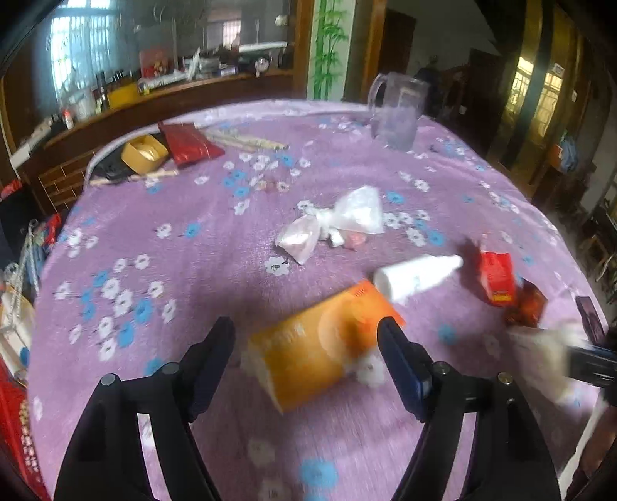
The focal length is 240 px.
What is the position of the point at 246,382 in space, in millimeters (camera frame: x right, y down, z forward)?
(-41, 86, 143)

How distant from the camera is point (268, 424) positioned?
0.126 metres

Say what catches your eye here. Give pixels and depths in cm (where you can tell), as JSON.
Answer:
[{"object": "purple flowered tablecloth", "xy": [193, 270], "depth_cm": 19.8}, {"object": "clear jug", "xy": [399, 112]}, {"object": "white spray bottle", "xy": [417, 276], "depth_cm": 18.0}, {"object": "torn red packet", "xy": [498, 279], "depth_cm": 19.7}, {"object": "orange box", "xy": [309, 353], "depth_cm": 13.6}]

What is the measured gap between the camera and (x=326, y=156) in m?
0.350

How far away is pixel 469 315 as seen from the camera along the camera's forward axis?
0.608 feet

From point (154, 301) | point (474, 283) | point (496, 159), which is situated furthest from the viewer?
point (496, 159)

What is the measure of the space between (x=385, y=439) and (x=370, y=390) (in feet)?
0.130

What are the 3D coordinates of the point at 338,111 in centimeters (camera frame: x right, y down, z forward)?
(8.1, -37.2, 51.8)

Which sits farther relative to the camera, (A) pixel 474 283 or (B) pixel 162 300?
(A) pixel 474 283

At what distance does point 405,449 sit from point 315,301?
0.138m

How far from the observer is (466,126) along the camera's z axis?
209.7cm

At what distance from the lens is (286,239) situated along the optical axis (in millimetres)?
192

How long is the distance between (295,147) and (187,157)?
6.87 inches

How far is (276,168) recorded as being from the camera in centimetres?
31.3

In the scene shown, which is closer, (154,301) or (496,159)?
(154,301)

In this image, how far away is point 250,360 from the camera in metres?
0.154

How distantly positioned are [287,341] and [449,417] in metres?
0.106

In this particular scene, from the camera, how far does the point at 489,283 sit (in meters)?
0.199
